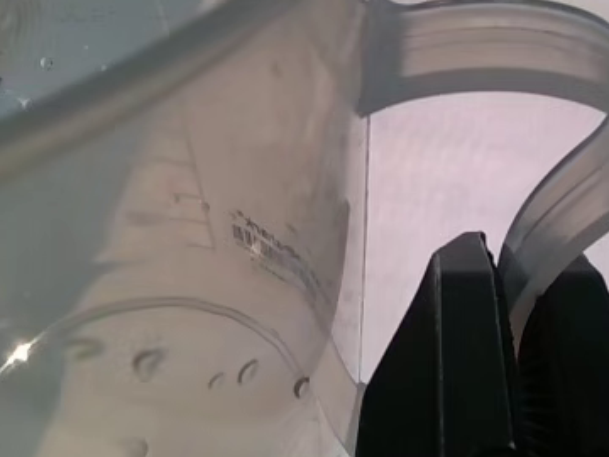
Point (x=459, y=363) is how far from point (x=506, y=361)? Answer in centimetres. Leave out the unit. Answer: 0.5
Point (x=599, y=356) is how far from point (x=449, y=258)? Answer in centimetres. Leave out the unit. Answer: 1.8
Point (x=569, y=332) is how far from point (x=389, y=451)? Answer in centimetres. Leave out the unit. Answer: 2.2
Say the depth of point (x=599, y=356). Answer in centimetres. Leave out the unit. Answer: 6.6
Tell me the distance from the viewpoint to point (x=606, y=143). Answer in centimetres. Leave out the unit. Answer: 7.4
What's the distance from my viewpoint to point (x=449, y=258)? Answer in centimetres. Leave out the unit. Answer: 7.0
